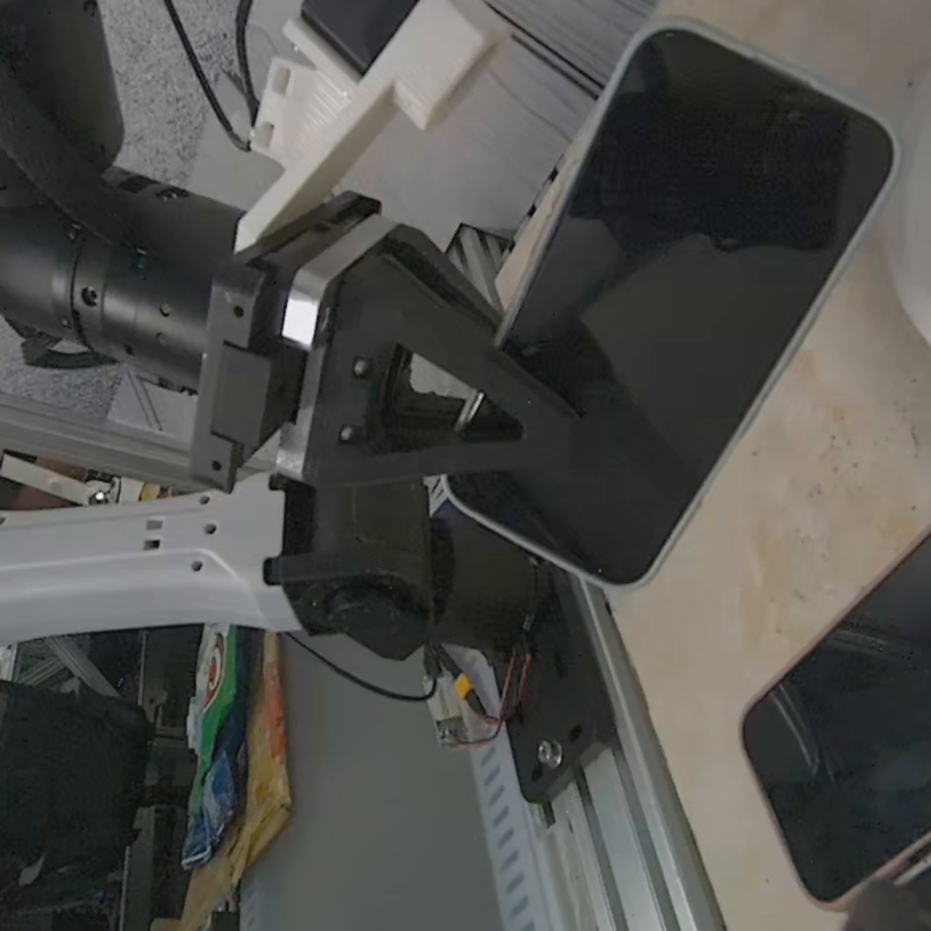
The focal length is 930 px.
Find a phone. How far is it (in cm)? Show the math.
Pixel: (728, 184)
Opposite edges: (533, 550), (783, 66)
Apparent span = √((783 − 533)² + (550 − 66)²) = 545 px
Actual span ≈ 14.4 cm
Depth = focal length × actual span / apparent span = 930 × 14.4 / 545 = 24.6 cm
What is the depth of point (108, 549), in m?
0.435
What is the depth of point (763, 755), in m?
0.348
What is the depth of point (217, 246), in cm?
26.4
